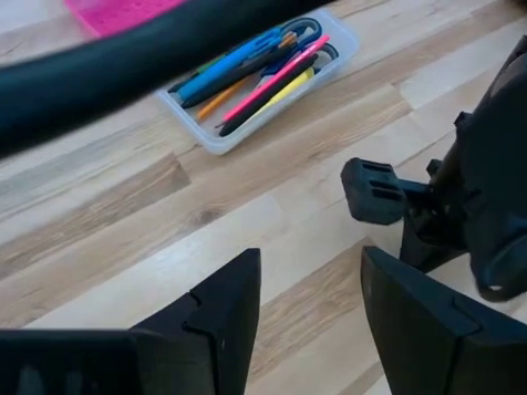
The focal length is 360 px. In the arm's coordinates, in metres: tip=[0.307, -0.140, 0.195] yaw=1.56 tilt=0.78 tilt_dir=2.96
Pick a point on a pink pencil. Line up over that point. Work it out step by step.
Pink pencil: pixel (316, 45)
Where the gripper would land: (252, 326)
Offset right in the image: about 0.058 m
Offset up in the image: about 0.293 m
Image right, in the arm's axes = (cos(yaw), sin(yaw)) = (cos(1.56), sin(1.56)) = (0.011, 1.000)
Image up, in the arm's axes = (-sin(yaw), cos(yaw)) = (-1.000, 0.011)
Move = offset right * image right + offset up * image up = 0.058 * (0.011, 1.000) + 0.293 * (-1.000, 0.011) = (-0.292, 0.061) m
New position = tip + move = (0.307, -0.140) + (-0.292, 0.061) = (0.015, -0.079) m
Length of the move = sqrt((-0.292)^2 + 0.061^2) = 0.298 m
Already lined up (within 0.02 m)? 0.298 >= 0.02, so no
